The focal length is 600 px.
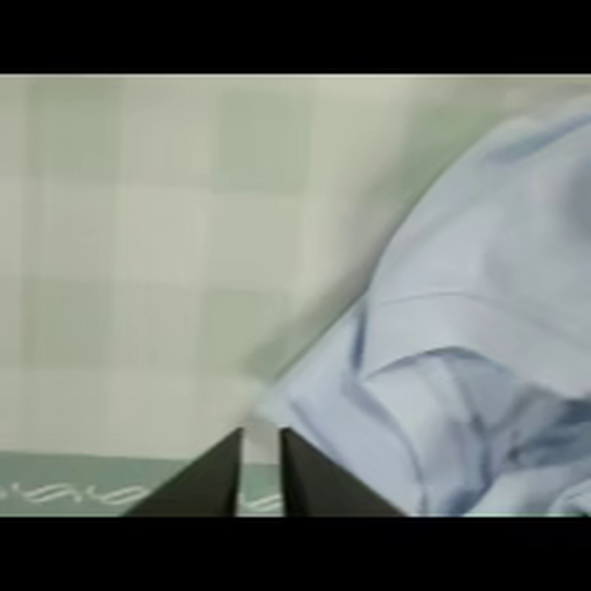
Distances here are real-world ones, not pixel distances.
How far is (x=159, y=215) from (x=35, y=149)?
0.190ft

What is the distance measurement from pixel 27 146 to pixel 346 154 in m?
0.137

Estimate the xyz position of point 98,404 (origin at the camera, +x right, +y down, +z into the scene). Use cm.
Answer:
(-7.4, 3.6, 28.6)

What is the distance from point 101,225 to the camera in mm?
267

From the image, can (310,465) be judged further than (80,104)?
No

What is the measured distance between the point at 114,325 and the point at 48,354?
33 mm

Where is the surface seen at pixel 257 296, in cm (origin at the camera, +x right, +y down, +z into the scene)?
(0.0, -1.5, 27.9)

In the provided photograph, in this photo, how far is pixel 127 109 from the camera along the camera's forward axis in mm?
255

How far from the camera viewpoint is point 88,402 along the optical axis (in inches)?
11.22

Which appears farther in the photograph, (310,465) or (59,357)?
(59,357)

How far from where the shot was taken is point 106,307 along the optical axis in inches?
10.86

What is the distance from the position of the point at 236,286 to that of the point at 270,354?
0.036 metres

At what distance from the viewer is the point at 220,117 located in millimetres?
258

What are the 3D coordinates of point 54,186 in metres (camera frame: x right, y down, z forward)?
(-0.087, -0.062, 0.261)

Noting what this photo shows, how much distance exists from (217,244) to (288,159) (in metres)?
0.049

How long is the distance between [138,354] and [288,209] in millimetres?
96

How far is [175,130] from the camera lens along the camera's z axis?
25.9 cm

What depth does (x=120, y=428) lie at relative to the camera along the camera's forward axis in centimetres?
28.9

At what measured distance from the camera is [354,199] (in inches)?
10.65

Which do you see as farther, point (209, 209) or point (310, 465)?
point (209, 209)

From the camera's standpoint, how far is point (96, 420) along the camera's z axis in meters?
0.287
